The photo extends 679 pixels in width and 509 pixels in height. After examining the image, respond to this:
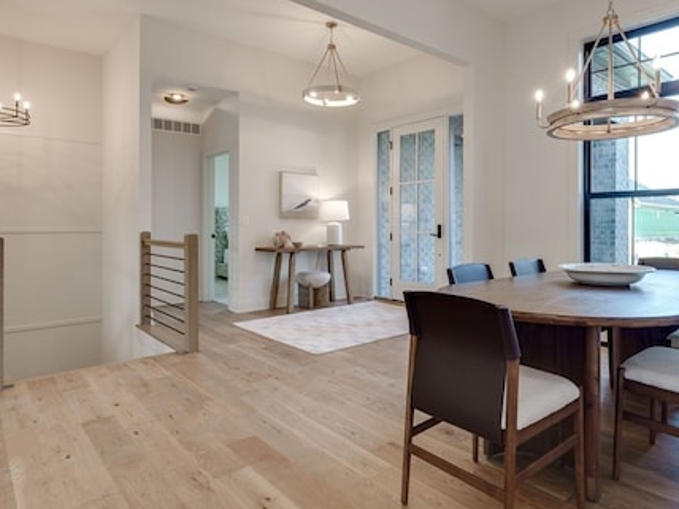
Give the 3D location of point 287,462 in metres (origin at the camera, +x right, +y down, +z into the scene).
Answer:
(-0.24, 0.97, 2.16)

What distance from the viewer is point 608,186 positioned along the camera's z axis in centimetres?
400

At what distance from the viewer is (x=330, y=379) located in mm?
3237

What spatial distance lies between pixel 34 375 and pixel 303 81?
4939mm

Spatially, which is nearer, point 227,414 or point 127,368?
point 227,414

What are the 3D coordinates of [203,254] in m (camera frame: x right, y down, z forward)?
(-1.99, -0.02, 6.62)

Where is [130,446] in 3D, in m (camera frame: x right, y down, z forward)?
(-1.04, 0.96, 2.33)

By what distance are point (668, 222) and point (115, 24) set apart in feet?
19.1

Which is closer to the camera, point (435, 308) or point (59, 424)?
point (435, 308)

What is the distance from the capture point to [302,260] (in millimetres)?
6075

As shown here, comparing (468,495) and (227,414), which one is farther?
(227,414)

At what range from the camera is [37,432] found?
249 cm

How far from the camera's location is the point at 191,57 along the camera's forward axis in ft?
15.9

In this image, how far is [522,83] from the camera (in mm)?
4414

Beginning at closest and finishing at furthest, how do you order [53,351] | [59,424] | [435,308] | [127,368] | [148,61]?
[435,308] < [59,424] < [127,368] < [148,61] < [53,351]

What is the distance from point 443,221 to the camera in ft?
17.8

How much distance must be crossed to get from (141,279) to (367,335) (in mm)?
2435

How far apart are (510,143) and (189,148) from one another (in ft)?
15.0

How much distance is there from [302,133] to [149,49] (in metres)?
2.11

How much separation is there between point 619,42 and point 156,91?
495cm

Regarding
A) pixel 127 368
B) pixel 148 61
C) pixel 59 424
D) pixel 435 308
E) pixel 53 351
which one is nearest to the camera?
pixel 435 308

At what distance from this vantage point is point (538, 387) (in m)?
1.65

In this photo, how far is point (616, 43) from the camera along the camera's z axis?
3.85 metres
